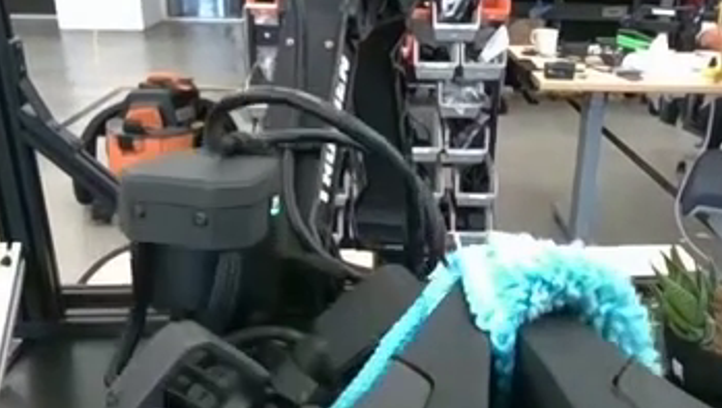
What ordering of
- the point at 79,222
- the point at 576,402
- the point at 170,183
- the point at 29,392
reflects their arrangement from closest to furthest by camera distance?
the point at 576,402 → the point at 170,183 → the point at 29,392 → the point at 79,222

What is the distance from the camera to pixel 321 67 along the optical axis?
396 mm

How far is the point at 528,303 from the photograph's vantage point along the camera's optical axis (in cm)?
8.6

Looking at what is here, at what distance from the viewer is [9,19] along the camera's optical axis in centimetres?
59.5

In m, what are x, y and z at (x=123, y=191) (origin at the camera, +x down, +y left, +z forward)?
(-0.005, 0.096, 0.284)

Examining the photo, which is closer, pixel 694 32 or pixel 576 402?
pixel 576 402

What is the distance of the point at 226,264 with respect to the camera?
0.286 metres

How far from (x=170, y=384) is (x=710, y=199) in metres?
1.902

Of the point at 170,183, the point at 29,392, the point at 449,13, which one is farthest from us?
the point at 449,13

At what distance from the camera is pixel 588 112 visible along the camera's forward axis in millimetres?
2347

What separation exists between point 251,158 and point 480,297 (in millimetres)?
225

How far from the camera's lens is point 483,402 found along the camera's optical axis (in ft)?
0.212

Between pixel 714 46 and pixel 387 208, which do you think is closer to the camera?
pixel 387 208

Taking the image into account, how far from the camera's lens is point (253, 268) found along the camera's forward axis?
0.968ft

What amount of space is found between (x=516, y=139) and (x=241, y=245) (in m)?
3.565

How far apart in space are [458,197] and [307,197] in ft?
6.471

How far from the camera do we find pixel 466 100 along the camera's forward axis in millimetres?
2150

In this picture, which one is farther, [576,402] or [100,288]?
[100,288]

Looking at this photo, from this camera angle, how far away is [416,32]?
2102mm

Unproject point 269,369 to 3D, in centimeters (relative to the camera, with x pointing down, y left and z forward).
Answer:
(5.5, 3.0, 23.0)

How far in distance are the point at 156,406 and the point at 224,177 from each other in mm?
107

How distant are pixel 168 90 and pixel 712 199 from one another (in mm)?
2042

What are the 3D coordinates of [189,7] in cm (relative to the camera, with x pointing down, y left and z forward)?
(-157.6, 135.8, 546.5)
